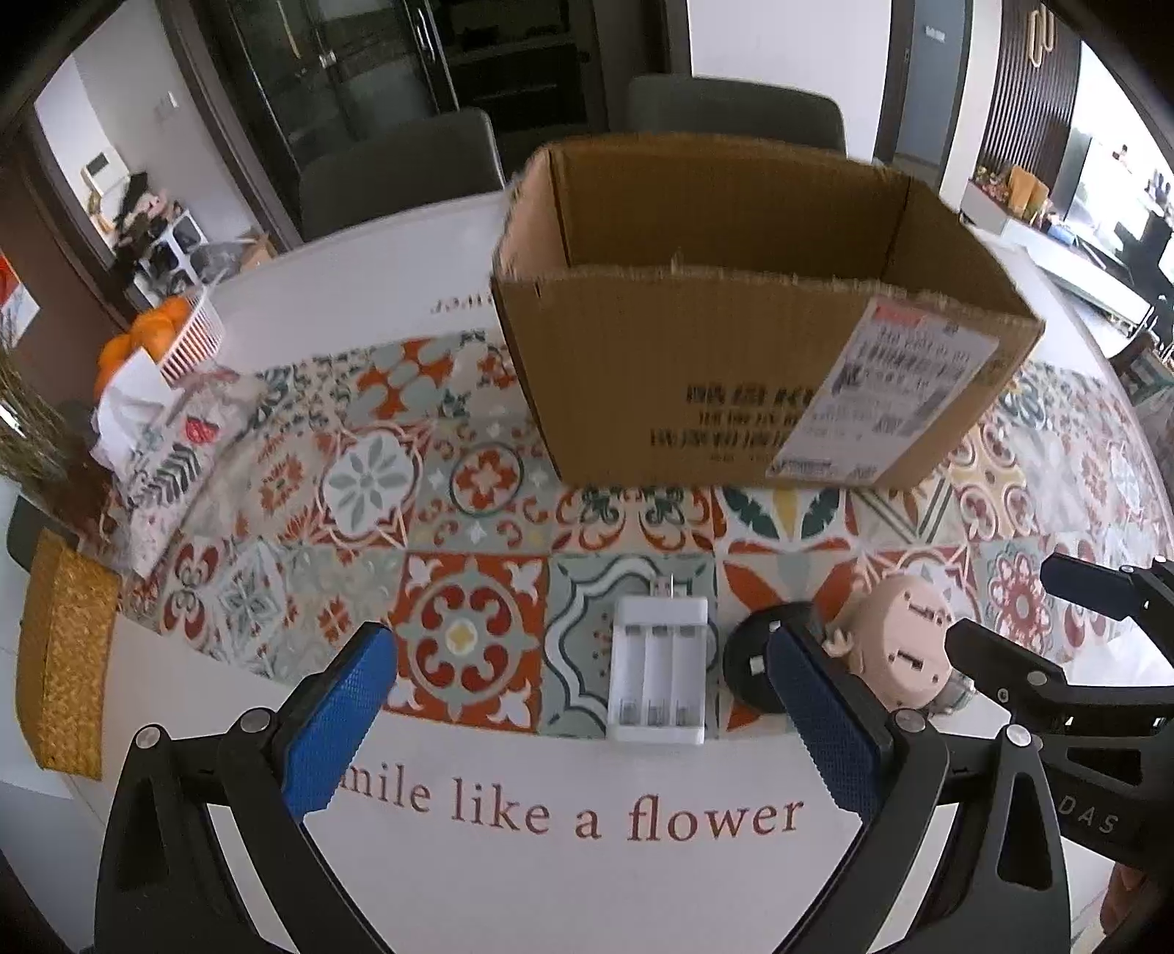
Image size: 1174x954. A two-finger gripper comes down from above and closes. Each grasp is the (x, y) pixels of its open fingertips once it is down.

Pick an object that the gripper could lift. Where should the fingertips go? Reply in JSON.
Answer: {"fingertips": [[590, 669], [725, 671]]}

